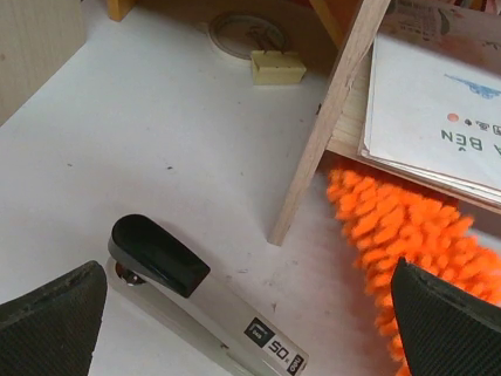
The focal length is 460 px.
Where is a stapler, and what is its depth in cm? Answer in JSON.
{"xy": [155, 269], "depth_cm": 27.4}
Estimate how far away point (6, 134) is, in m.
0.38
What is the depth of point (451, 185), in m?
0.25
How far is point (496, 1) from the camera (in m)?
0.43
